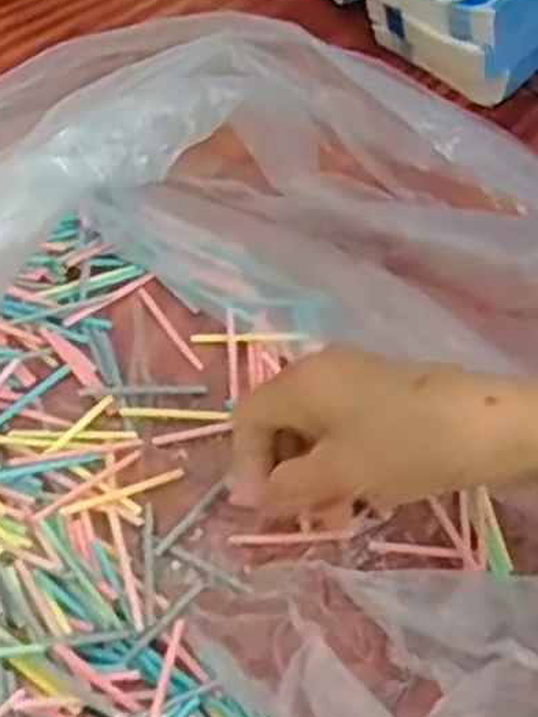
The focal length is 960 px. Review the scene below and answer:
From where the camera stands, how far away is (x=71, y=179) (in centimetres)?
37.8

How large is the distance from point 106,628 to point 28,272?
0.678ft

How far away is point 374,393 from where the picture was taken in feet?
1.248

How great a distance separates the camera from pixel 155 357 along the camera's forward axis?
0.503 metres

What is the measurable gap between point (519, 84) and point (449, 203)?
0.191 meters

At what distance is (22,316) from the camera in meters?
0.512

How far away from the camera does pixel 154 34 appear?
48.0 centimetres

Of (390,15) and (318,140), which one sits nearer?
(318,140)

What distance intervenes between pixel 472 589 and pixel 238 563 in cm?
10.6

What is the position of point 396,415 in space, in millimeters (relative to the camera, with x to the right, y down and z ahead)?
(50, 22, 372)

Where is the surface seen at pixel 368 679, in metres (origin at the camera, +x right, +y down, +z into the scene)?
(0.039, 0.125, 0.375)

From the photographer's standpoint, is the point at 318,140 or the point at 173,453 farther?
the point at 318,140

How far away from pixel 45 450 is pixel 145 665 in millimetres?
117

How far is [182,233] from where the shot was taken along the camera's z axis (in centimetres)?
53.9

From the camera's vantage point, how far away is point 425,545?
1.452 ft

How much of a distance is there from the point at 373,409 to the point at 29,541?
0.529 feet

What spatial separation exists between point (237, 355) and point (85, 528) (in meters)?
0.122

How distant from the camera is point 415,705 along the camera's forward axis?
38.2cm

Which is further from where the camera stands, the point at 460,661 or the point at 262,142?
the point at 262,142

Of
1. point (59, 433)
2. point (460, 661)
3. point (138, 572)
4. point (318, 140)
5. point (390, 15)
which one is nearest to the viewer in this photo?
point (460, 661)

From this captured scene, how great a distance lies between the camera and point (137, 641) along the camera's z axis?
407 millimetres

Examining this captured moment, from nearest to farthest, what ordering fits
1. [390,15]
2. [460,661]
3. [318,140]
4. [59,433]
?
[460,661], [59,433], [318,140], [390,15]

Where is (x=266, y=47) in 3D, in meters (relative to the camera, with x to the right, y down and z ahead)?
(-0.001, -0.154, 0.474)
